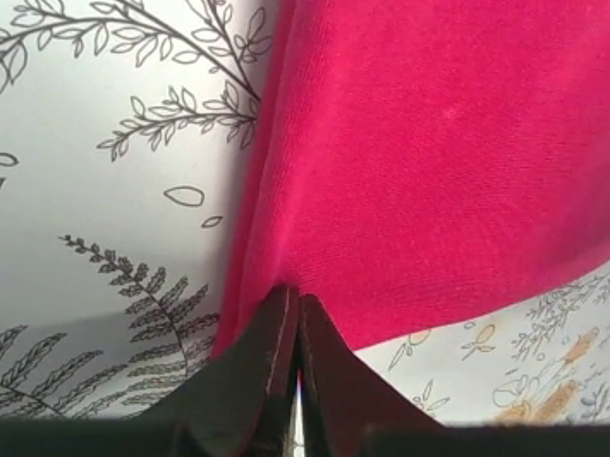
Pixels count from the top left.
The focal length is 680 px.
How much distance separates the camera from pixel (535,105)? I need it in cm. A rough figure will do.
16 cm
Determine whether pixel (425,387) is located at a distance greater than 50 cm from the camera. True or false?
false
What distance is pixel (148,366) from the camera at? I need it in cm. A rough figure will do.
14 cm
